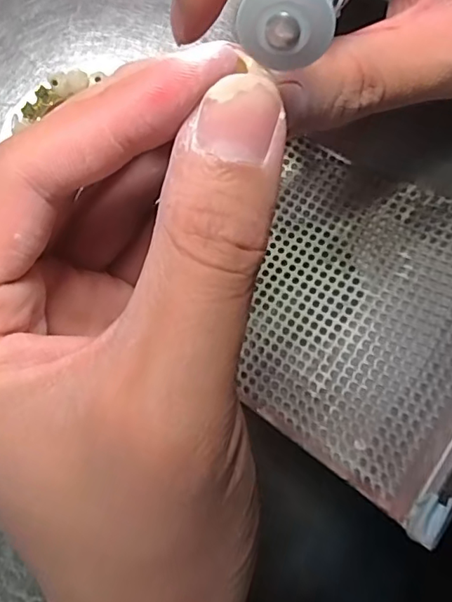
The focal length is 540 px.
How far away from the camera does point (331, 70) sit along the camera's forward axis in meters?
0.11

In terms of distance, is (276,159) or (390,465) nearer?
(276,159)

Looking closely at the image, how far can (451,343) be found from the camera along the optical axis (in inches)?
6.97

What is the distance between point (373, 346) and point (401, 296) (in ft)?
0.06

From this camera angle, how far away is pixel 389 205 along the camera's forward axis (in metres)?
0.20

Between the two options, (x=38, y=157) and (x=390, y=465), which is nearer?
(x=38, y=157)

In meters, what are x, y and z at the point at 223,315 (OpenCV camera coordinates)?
(-0.001, 0.001, 0.092)

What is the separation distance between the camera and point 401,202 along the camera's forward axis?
7.93 inches

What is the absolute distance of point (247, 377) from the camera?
199 millimetres

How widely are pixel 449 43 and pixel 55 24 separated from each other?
15.7 cm

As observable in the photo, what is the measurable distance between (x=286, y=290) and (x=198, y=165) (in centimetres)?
11.4

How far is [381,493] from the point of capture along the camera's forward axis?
170 mm

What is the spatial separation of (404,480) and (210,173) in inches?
4.45

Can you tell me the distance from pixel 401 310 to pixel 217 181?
11.3 cm

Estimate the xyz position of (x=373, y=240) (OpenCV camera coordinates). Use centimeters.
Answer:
(5.1, -2.4, 20.0)

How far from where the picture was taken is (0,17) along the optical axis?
0.20 meters

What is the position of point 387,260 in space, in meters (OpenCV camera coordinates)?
(0.054, -0.017, 0.197)

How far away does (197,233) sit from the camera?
0.300 ft

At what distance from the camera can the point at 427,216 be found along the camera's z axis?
19.7cm
